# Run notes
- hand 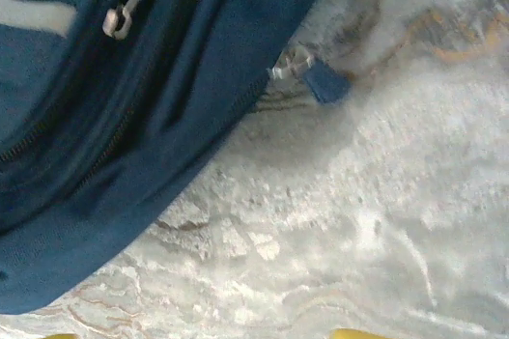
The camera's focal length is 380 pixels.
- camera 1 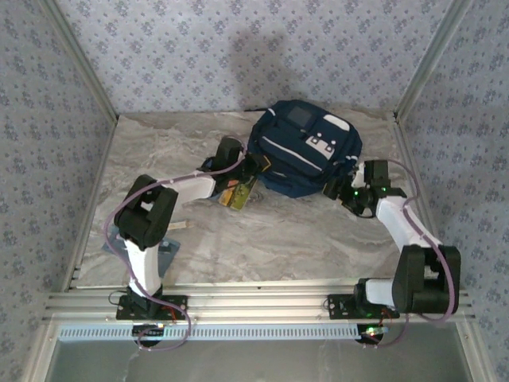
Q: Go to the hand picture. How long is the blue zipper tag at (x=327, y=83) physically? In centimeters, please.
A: 2 cm
